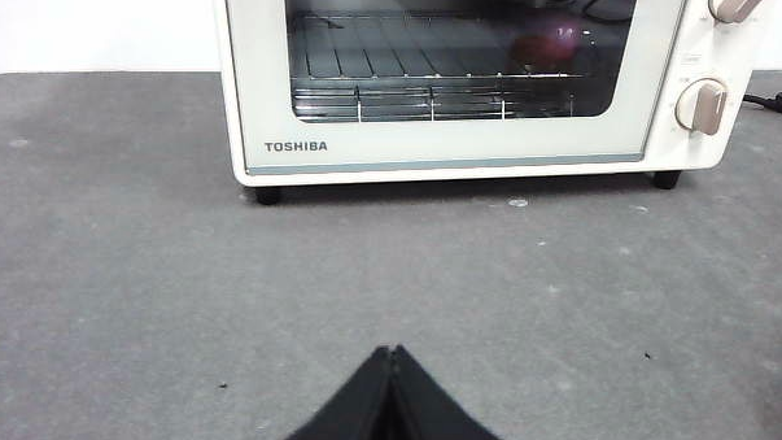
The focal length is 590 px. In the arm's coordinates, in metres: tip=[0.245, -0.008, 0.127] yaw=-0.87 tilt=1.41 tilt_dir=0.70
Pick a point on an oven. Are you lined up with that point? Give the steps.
Oven: at (643, 91)
Going straight down, the gripper lands: below the picture
Gap right in the picture ≈ 0.175 m
Gap up in the picture ≈ 0.317 m
Picture right, in the arm's axes = (cos(yaw), sin(yaw)) = (cos(-0.87), sin(-0.87)) = (0.645, -0.764)
Picture up, in the arm's axes = (-sin(yaw), cos(yaw)) = (0.764, 0.645)
Move = gap right × picture right + gap up × picture up = 0.175 × (0.645, -0.764) + 0.317 × (0.764, 0.645) = (0.355, 0.071) m
Target = tip + move = (0.245, -0.008) + (0.355, 0.071) = (0.600, 0.063) m
Length of the move = √(0.355² + 0.071²) = 0.362 m
Lined up (within 0.02 m)? 0.362 ≥ 0.02, so no
